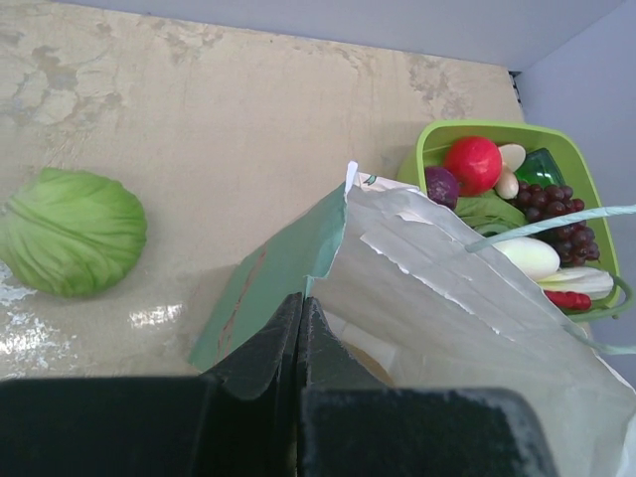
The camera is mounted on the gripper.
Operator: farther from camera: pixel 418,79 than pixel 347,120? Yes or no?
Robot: yes
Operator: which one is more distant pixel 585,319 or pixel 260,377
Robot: pixel 585,319
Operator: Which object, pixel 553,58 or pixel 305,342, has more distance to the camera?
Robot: pixel 553,58
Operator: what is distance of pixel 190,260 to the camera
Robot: 0.383 metres
